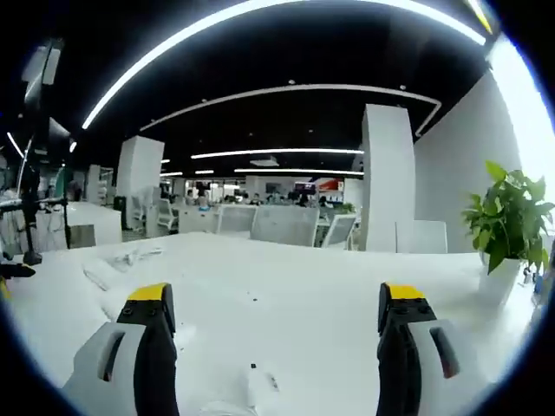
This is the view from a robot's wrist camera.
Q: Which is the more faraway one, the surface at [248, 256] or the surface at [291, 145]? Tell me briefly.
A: It's the surface at [291, 145].
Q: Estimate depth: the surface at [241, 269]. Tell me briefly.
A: That's 1.8 ft.
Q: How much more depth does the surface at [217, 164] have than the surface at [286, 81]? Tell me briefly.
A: Something like 7.8 ft.
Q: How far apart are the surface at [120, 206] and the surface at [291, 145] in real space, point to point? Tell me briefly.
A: Around 15.1 ft, point to point.
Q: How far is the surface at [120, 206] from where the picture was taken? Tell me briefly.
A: About 10.9 ft from the camera.
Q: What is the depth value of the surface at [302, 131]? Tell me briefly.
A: It's about 12.2 ft away.
